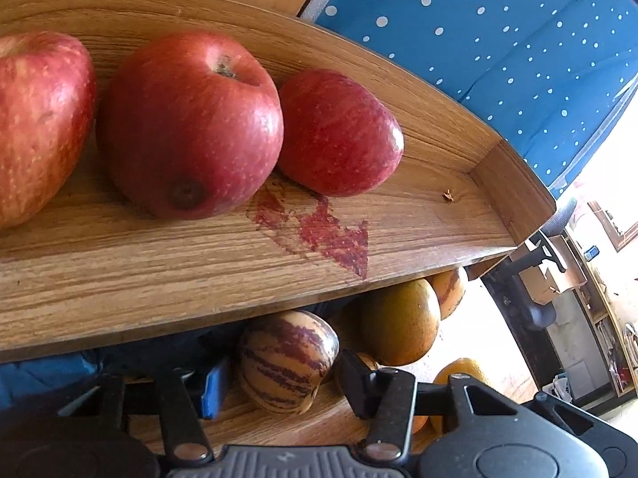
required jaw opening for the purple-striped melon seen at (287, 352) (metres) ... 0.040
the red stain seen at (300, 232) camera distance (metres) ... 0.144
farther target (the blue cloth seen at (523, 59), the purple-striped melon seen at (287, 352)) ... blue cloth
